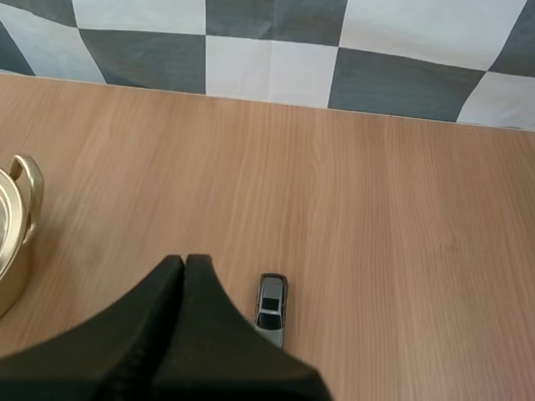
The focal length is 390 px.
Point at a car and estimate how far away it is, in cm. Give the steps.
Position in the image: (274, 287)
Edge pixels: (256, 308), (285, 310)
Apparent size = √((285 − 256)² + (310 − 308)²) = 29 px
Physical size ≈ 2.5 cm
Distance = focal length × physical size ÷ apparent size = 390 × 2.5 ÷ 29 = 33.6 cm
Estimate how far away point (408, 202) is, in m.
0.410
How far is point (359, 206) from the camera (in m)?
0.409
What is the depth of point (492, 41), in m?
0.385
